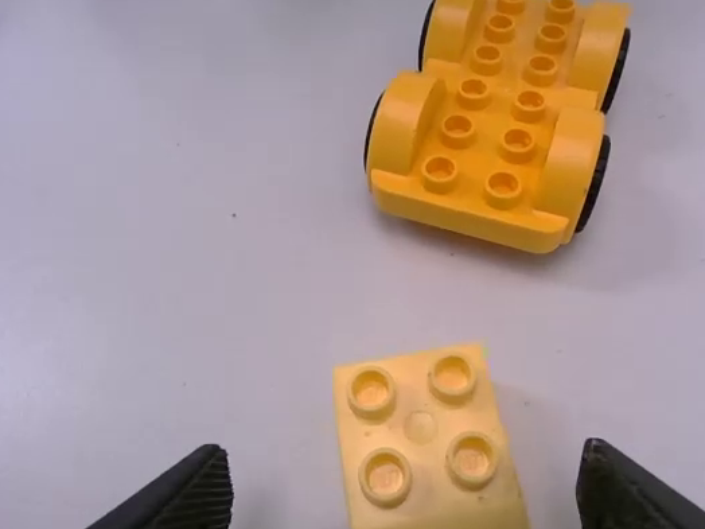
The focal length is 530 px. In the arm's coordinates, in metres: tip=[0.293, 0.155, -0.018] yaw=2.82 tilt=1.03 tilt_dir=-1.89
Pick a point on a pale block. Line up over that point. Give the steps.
Pale block: pixel (423, 426)
Going straight down, the gripper lands at: (402, 471)
Gap right in the picture ≈ 0.004 m
Gap up in the picture ≈ 0.009 m
Picture right, in the arm's axes = (cos(yaw), sin(yaw)) = (cos(2.82), sin(2.82)) = (-0.949, 0.316)
Picture up, in the arm's axes = (-sin(yaw), cos(yaw)) = (-0.316, -0.949)
Move = gap right × picture right + gap up × picture up = 0.004 × (-0.949, 0.316) + 0.009 × (-0.316, -0.949) = (-0.007, -0.007) m
Target = tip + move = (0.293, 0.155) + (-0.007, -0.007) = (0.286, 0.148) m
Distance to move = √((-0.007)² + (-0.007)²) = 0.010 m
Lined up before the move (within 0.02 m)? 0.010 < 0.02, so yes
